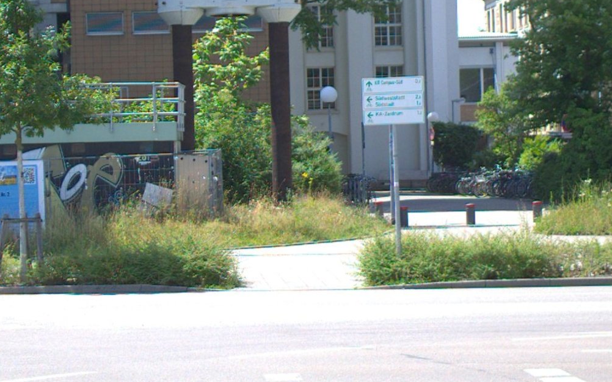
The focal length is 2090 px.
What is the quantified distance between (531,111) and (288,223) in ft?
99.7

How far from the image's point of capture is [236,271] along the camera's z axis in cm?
3474

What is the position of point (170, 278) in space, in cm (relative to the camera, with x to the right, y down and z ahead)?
(-224, 144, 3464)

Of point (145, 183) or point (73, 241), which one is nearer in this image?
point (73, 241)

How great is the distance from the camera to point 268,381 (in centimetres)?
1454

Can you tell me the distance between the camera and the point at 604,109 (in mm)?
68730

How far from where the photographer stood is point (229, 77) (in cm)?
6178

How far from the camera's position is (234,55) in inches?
2882

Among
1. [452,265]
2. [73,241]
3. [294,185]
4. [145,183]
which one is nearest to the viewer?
[452,265]

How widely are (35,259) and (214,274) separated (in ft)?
11.1

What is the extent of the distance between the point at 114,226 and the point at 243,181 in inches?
505

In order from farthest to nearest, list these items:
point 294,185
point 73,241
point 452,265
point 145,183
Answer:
point 294,185 > point 145,183 > point 73,241 > point 452,265

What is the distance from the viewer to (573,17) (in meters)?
69.7

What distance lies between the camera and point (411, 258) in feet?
111

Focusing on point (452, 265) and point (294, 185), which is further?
point (294, 185)

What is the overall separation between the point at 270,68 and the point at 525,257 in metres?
29.8

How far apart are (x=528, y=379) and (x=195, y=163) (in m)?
32.0

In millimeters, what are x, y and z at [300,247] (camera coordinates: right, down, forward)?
(-109, 1133, 42417)

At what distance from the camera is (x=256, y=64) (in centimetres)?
6279

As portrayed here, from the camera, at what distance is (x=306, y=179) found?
5205cm

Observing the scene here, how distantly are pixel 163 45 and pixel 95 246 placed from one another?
38.1 meters

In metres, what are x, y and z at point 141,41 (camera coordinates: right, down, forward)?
(-5.75, -5.19, 72.96)

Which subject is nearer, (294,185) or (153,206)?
(153,206)
